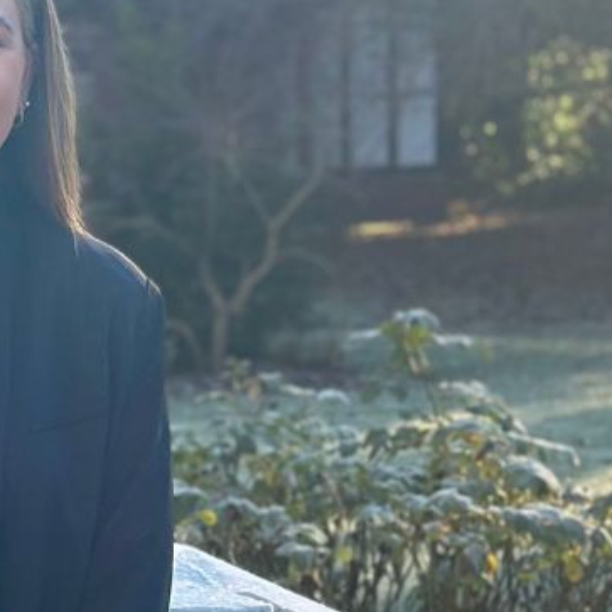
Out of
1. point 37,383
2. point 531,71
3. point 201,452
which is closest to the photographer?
point 37,383

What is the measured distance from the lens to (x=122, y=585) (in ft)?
7.11

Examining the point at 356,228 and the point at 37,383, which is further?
the point at 356,228

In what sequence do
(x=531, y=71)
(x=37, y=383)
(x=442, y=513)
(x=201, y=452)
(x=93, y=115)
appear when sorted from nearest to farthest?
(x=37, y=383)
(x=442, y=513)
(x=201, y=452)
(x=93, y=115)
(x=531, y=71)

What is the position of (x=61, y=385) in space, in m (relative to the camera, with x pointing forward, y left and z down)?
(2.22, 0.22, 0.07)

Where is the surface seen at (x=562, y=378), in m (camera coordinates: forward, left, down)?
(18.42, -1.87, 0.53)

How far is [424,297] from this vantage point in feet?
81.6

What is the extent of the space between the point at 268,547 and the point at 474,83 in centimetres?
2118

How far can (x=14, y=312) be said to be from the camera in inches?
88.0

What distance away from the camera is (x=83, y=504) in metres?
2.20

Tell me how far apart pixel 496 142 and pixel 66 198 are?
29.1 m

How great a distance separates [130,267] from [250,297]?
18383mm

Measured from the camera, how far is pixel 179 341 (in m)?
20.7

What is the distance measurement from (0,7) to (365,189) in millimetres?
28075

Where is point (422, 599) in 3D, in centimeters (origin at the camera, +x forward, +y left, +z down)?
(549, -25, 64)

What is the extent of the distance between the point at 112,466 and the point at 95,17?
24.2m

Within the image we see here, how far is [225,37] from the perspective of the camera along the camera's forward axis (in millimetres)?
24347

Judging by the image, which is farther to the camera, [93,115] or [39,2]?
[93,115]

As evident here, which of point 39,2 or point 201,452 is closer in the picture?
point 39,2

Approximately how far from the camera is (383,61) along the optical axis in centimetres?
2705

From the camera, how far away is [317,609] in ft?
7.66

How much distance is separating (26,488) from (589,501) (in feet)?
11.8

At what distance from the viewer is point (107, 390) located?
7.34 feet
